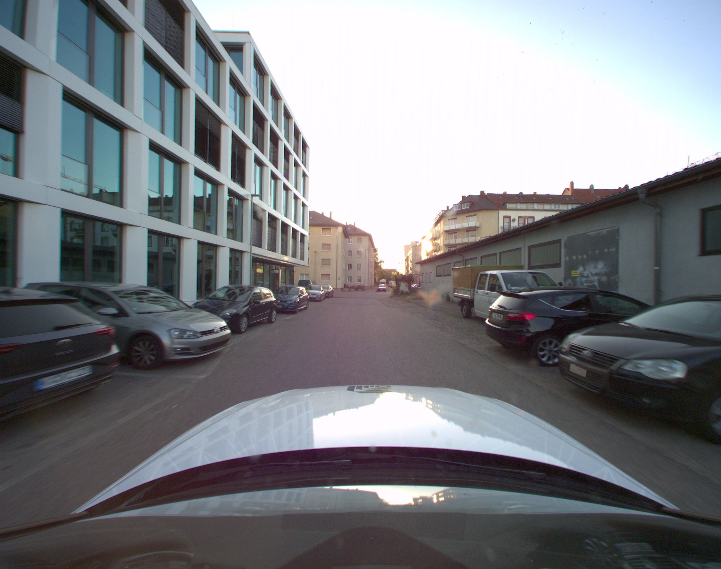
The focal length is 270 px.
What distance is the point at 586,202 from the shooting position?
825 cm

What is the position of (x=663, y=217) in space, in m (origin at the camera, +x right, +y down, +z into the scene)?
(7.29, -1.58, 6.60)

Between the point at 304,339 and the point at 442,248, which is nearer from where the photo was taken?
the point at 304,339

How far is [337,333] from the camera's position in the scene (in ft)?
28.0

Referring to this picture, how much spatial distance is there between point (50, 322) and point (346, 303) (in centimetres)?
1941

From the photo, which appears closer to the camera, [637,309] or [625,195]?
[637,309]

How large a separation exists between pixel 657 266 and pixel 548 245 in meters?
4.04

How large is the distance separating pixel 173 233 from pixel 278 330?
6806 millimetres

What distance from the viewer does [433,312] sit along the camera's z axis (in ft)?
45.9

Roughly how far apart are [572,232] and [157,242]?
1591cm

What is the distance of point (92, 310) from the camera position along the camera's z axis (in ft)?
12.2

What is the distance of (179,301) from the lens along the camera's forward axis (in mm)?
6398

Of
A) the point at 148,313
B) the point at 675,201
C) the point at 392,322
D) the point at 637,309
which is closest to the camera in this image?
the point at 637,309

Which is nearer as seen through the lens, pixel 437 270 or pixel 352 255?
pixel 437 270

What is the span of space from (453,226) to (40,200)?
53.0 metres

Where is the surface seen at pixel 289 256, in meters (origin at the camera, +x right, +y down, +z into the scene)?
(-7.20, -2.52, 25.66)

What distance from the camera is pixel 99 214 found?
335 inches

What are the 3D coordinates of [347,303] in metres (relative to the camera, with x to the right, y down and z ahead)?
(-1.51, 1.67, 22.53)

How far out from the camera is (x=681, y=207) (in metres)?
6.24

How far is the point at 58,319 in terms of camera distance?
316 centimetres

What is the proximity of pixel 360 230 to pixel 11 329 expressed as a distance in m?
65.6

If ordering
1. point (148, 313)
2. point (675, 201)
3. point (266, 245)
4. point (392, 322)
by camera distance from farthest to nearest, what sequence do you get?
point (266, 245)
point (392, 322)
point (675, 201)
point (148, 313)

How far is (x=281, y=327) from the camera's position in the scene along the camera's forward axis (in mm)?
9865
